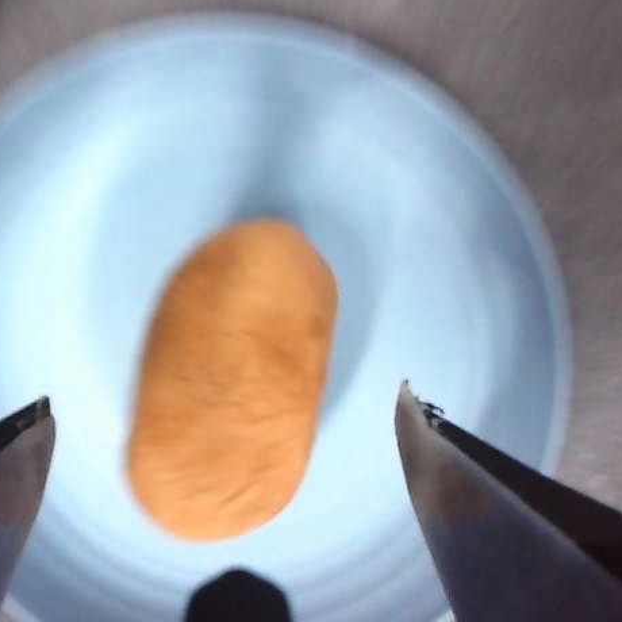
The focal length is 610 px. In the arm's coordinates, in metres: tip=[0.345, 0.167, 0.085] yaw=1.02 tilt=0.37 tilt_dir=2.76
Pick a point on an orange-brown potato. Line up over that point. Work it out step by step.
Orange-brown potato: at (234, 376)
Going straight down, the gripper lands at: (231, 400)
Error right in the image ≈ 0.000 m
Error up in the image ≈ 0.006 m
Image right, in the arm's axes = (cos(yaw), sin(yaw)) = (cos(1.02), sin(1.02)) = (0.523, 0.852)
Image up, in the arm's axes = (-sin(yaw), cos(yaw)) = (-0.852, 0.523)
Move = error right × image right + error up × image up = 0.000 × (0.523, 0.852) + 0.006 × (-0.852, 0.523) = (-0.005, 0.003) m
New position = tip + move = (0.345, 0.167) + (-0.005, 0.003) = (0.340, 0.170) m
Distance to move = √((-0.005)² + 0.003²) = 0.006 m
Already lined up (within 0.02 m)? 0.006 < 0.02, so yes
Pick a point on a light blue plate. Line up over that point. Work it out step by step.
Light blue plate: at (56, 176)
Going straight down, the gripper lands at: (231, 400)
Error right in the image ≈ -0.059 m
Error up in the image ≈ 0.064 m
Image right, in the arm's axes = (cos(yaw), sin(yaw)) = (cos(1.02), sin(1.02)) = (0.523, 0.852)
Image up, in the arm's axes = (-sin(yaw), cos(yaw)) = (-0.852, 0.523)
Move = error right × image right + error up × image up = -0.059 × (0.523, 0.852) + 0.064 × (-0.852, 0.523) = (-0.085, -0.017) m
New position = tip + move = (0.345, 0.167) + (-0.085, -0.017) = (0.260, 0.150) m
Distance to move = √((-0.085)² + (-0.017)²) = 0.087 m
Already lined up (within 0.02 m)? 0.087 ≥ 0.02, so no
